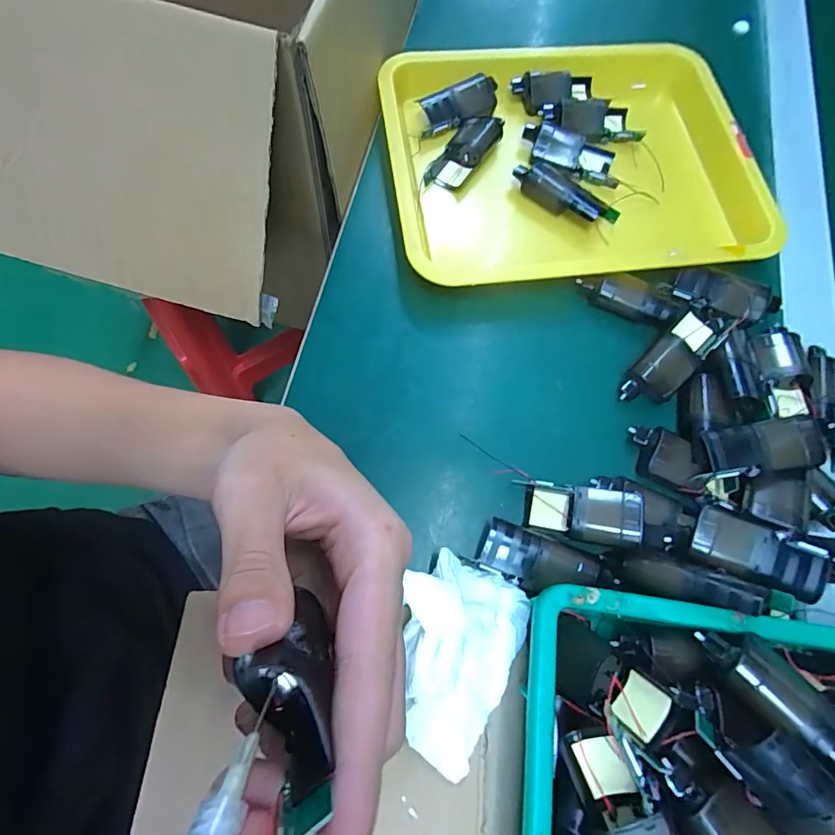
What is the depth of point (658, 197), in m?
0.421
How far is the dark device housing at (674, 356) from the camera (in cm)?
37.1
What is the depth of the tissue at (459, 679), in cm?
28.3
